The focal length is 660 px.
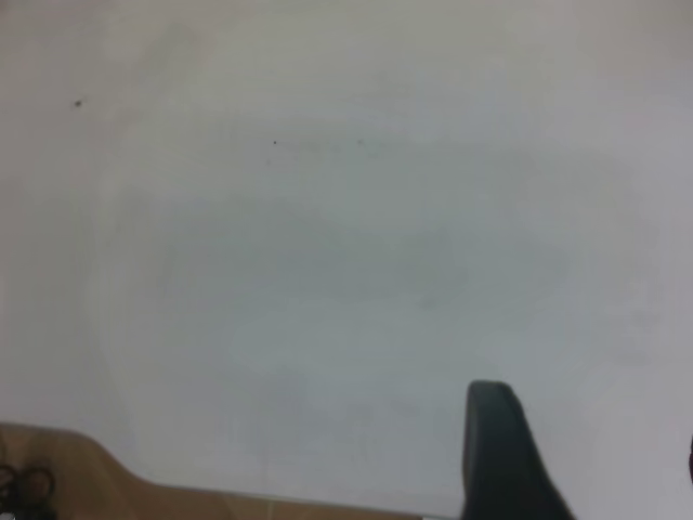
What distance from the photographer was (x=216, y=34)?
54.8 centimetres

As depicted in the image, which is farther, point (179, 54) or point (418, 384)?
point (179, 54)

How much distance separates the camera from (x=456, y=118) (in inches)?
20.13

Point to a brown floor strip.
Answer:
(64, 477)

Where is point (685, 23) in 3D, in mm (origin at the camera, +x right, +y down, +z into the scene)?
(285, -200, 548)

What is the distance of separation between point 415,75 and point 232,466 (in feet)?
1.073

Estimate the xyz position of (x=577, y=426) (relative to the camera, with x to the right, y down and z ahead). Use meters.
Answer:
(0.148, 0.101, 0.415)

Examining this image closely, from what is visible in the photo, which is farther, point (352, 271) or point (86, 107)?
point (86, 107)

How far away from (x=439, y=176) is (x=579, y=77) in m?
0.147

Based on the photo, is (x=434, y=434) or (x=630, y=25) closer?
(x=434, y=434)

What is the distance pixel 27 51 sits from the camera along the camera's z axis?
21.33 inches

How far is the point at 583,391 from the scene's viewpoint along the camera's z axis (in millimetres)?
424

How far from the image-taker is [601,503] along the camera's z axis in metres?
0.396

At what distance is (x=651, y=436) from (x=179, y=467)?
0.958 feet

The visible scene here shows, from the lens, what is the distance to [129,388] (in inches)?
16.83

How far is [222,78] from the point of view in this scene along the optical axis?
529 mm

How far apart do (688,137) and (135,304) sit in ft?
1.390

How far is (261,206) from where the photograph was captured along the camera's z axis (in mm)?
482
